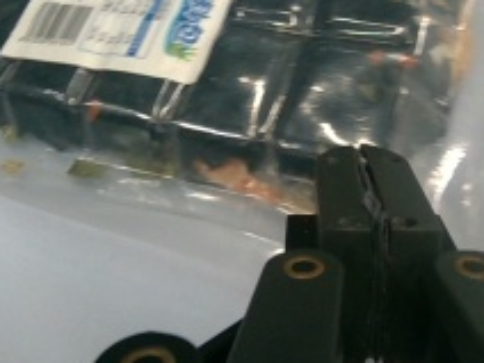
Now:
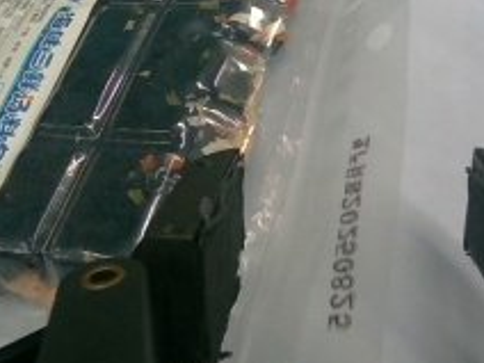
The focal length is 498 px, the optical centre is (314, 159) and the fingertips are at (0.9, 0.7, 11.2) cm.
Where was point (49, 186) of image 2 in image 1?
[259, 73]
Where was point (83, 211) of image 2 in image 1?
[306, 102]
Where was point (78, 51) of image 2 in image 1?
out of view
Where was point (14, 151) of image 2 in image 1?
[212, 34]
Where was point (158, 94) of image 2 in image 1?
out of view
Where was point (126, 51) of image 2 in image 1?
out of view
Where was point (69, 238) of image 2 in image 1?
[295, 128]
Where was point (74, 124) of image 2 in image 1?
[278, 11]
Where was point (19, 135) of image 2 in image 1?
[214, 18]
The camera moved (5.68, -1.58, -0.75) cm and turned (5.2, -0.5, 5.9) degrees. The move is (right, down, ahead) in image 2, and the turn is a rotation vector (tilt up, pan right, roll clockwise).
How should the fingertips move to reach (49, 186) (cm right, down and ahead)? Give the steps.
Same point in image 1: (259, 73)
Lens distortion: small
Without the rotation = (259, 73) rotated by (-5.2, 0.5, -5.9) degrees = (258, 125)
Disparity in x = 258 - 49 = 209 px
Pixels from centre = 258 - 314 = -56 px
Depth = (focal length · move right - pixels from centre · move ahead) / disparity = (498 · 5.68 - (-56) · (-0.75)) / 209 = (2828.64 - 42) / 209 = 2786.64 / 209 = 13.3 cm
Right of the camera = (x - centre x) · depth / focal length = (49 - 314) · 13.3 / 498 = -7.1 cm
Down from the camera = (y - centre y) · depth / focal length = (186 - 159) · 13.3 / 498 = 0.7 cm
From the fingertips = (right, down, depth) - fingertips = (-7.1, 0.7, 13.3) - (0.9, 0.7, 11.2) = (-8.0, 0.0, 2.1) cm
Between the fingers? no
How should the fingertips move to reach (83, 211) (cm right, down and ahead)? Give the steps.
Same point in image 1: (306, 102)
Lens distortion: small
Without the rotation = (306, 102) rotated by (-5.2, 0.5, -5.9) degrees = (307, 148)
Disparity in x = 307 - 83 = 224 px
Pixels from centre = 307 - 314 = -7 px
Depth = (focal length · move right - pixels from centre · move ahead) / disparity = (498 · 5.68 - (-7) · (-0.75)) / 224 = (2828.64 - 5.25) / 224 = 2823.39 / 224 = 12.6 cm
Right of the camera = (x - centre x) · depth / focal length = (83 - 314) · 12.6 / 498 = -5.8 cm
Down from the camera = (y - centre y) · depth / focal length = (211 - 159) · 12.6 / 498 = 1.3 cm
From the fingertips = (right, down, depth) - fingertips = (-5.8, 1.3, 12.6) - (0.9, 0.7, 11.2) = (-6.7, 0.6, 1.4) cm
Between the fingers? no
